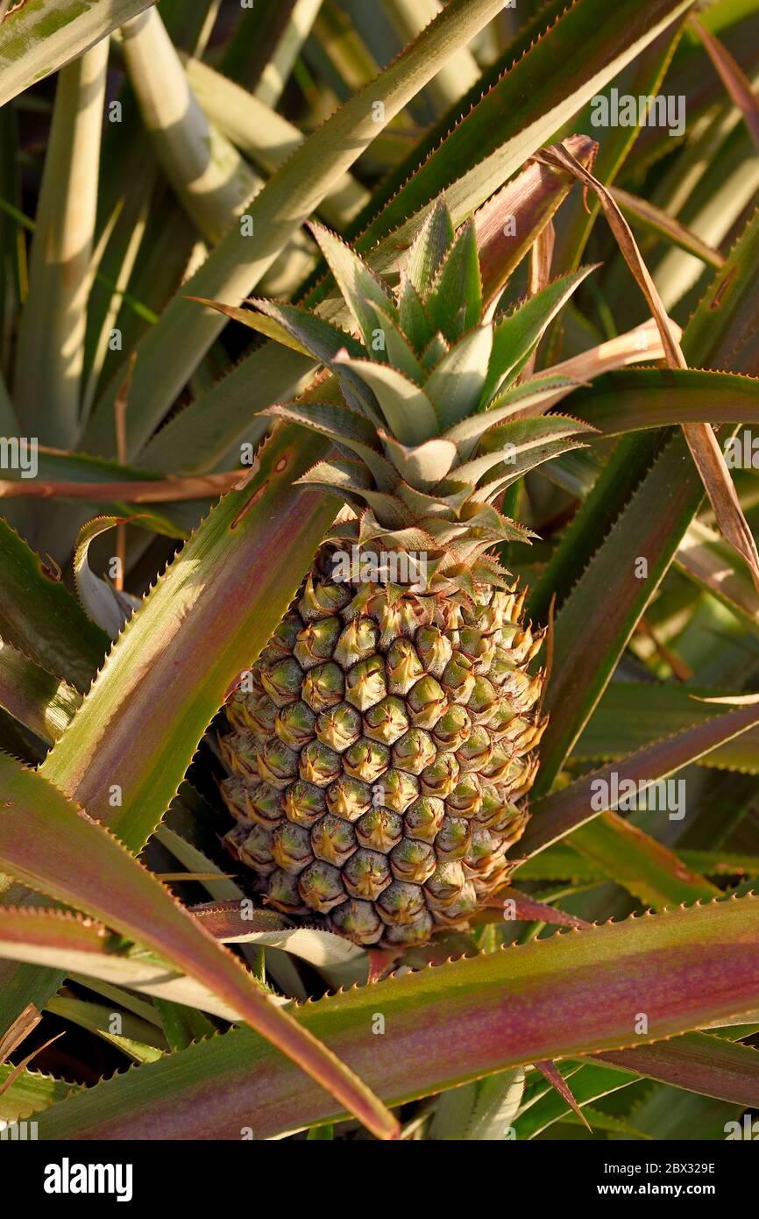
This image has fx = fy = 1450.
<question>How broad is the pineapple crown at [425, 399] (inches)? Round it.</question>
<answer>I'd put it at 5 in.</answer>
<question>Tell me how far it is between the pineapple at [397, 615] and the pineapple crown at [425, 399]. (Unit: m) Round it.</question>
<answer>roughly 0.09 m</answer>
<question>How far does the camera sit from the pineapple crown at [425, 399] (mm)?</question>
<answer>Somewhere near 531 mm.</answer>
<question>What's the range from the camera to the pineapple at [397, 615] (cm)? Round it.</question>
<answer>Roughly 57 cm from the viewpoint.</answer>
